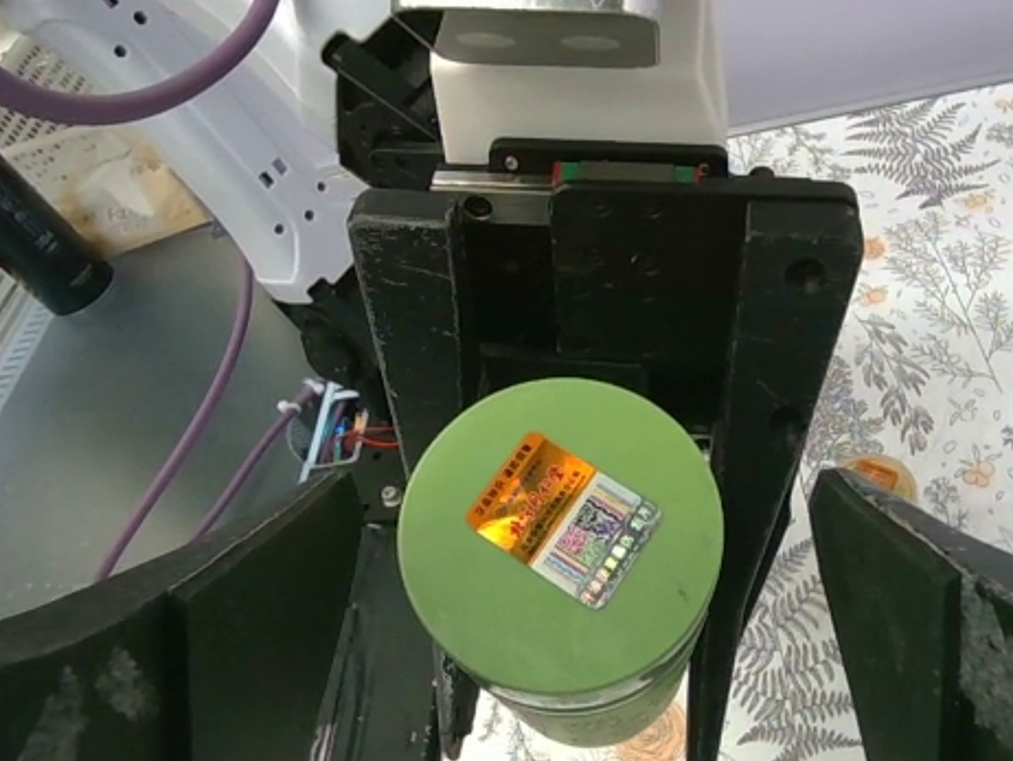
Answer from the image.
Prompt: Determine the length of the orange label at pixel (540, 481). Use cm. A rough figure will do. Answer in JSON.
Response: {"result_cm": 2}

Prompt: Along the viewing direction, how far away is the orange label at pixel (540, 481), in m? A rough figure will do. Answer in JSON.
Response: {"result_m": 0.13}

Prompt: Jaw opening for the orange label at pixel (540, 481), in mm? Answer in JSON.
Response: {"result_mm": 12}

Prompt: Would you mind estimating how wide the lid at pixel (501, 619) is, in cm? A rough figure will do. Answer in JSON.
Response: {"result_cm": 5}

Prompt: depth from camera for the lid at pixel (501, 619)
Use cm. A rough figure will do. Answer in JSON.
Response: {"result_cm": 12}

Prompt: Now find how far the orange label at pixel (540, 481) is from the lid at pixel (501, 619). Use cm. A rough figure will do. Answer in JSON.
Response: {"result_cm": 2}

